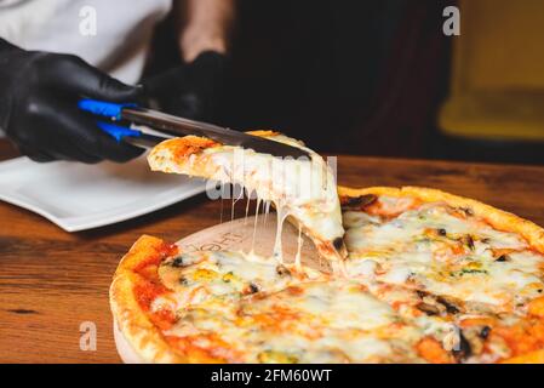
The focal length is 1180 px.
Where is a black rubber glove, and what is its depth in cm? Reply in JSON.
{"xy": [190, 87], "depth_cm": 111.8}
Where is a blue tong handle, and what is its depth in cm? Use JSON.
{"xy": [112, 115], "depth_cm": 100.6}
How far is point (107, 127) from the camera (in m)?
1.018
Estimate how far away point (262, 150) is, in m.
0.855
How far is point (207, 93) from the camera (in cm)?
113.6
